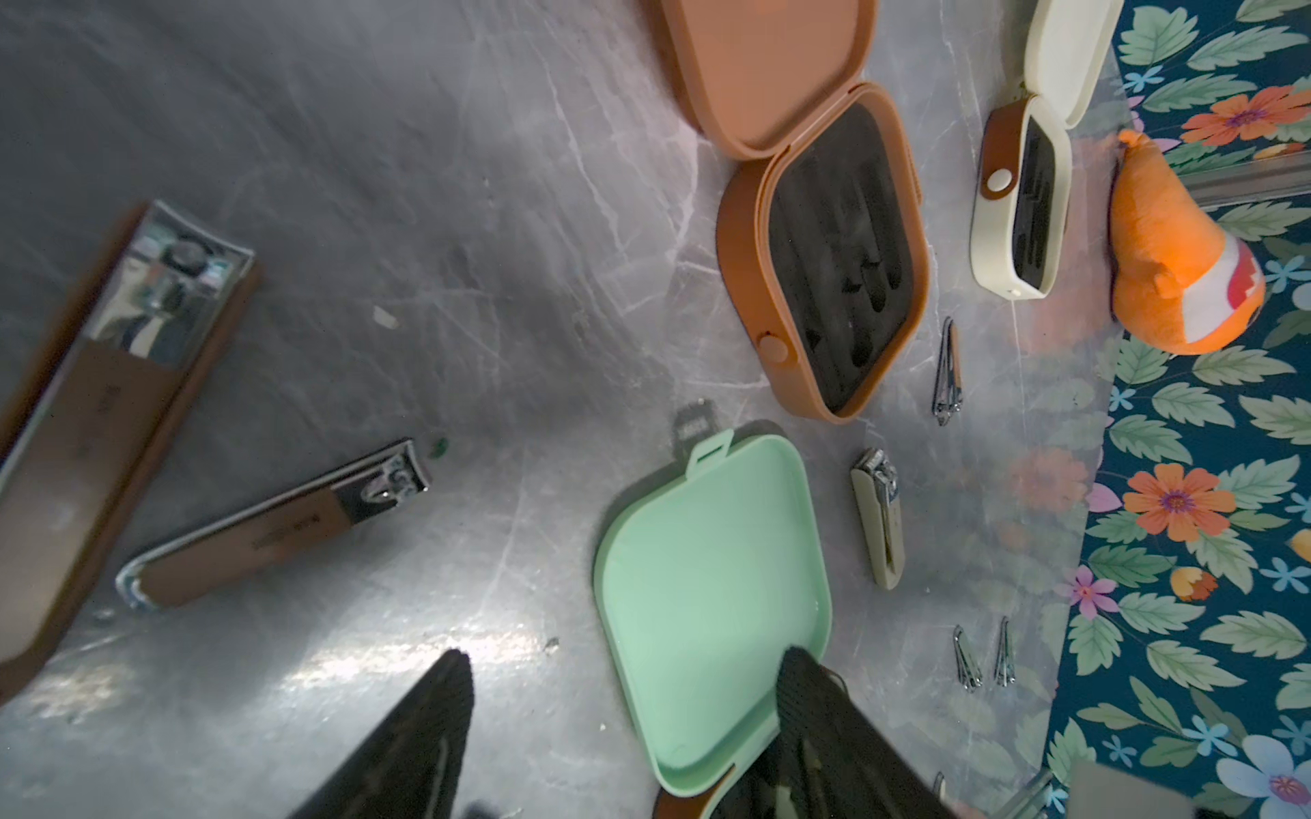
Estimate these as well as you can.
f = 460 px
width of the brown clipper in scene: 0.5 inches.
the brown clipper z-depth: 3.8 inches.
